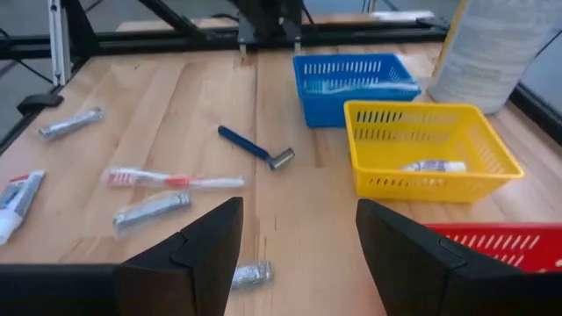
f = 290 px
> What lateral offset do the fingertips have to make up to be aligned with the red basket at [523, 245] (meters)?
0.19 meters to the right
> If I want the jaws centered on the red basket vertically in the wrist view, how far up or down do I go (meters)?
0.09 meters down
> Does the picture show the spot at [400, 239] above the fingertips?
no
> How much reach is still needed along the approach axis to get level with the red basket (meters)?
0.09 meters
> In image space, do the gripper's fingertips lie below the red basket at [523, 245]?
no
